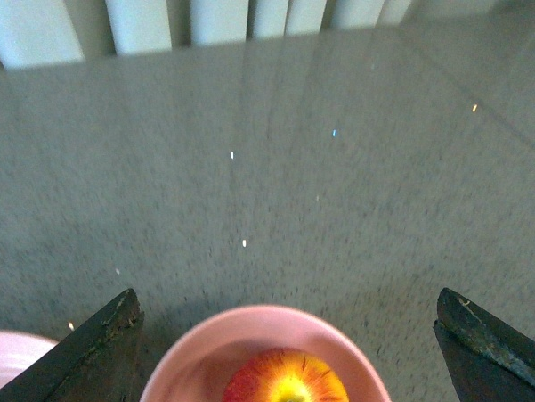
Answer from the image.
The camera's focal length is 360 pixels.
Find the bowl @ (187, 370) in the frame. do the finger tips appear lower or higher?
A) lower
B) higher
B)
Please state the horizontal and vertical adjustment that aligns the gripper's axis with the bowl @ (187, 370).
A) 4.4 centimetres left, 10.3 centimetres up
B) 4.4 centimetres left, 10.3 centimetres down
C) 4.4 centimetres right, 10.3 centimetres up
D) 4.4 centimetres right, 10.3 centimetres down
B)
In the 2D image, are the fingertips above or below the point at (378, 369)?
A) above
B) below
A)
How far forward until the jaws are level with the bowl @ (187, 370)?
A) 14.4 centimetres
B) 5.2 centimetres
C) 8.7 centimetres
B)
